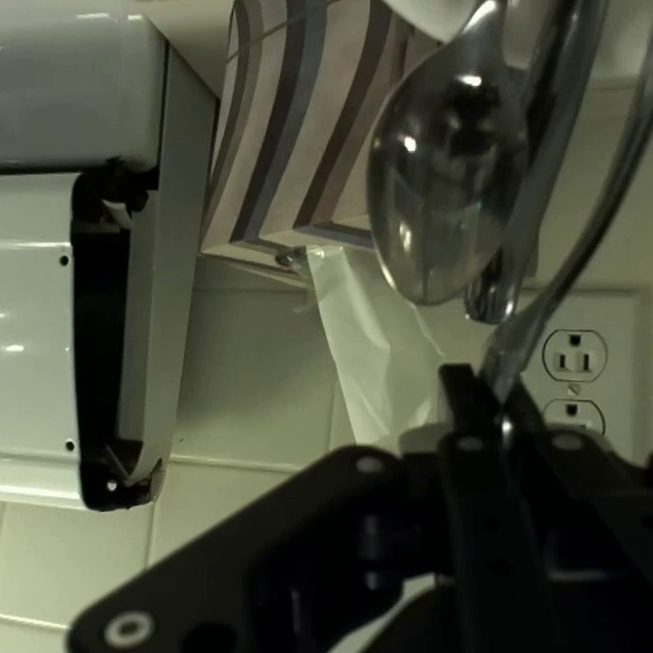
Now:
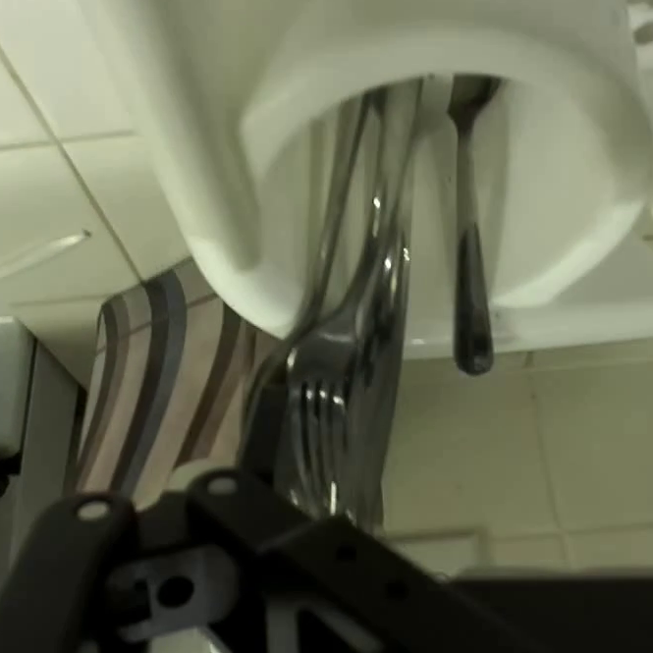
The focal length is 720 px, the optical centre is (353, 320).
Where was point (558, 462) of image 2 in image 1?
out of view
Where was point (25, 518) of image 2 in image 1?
[165, 236]
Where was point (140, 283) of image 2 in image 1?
out of view
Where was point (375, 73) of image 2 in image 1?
out of view
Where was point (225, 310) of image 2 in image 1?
[373, 7]
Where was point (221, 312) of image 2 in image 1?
[368, 10]
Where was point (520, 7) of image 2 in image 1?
out of view
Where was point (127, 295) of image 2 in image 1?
out of view
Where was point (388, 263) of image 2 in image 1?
out of view
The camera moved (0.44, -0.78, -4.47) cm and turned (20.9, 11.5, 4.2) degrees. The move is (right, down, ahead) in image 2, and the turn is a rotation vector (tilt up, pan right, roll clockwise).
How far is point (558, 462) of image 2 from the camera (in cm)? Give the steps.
In image 1: out of view, so can't triangulate
Estimated depth ≈ 47.0 cm
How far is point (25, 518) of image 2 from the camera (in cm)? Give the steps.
In image 1: (165, 236)
Lens distortion: small
With the camera's turn undone = (165, 236) rotated by (-20.9, -11.5, -4.2) degrees = (-6, 529)
Disparity in x = -6 − 25 = -31 px
Pixels from centre = -6 − 353 = -359 px
Depth = (focal length × move right − pixels from centre × move ahead) / disparity = (720 × 0.44 − (-359) × (-4.47)) / (-31) = (316.8 − 1604.73) / (-31) = -1287.93 / (-31) = 41.5 cm
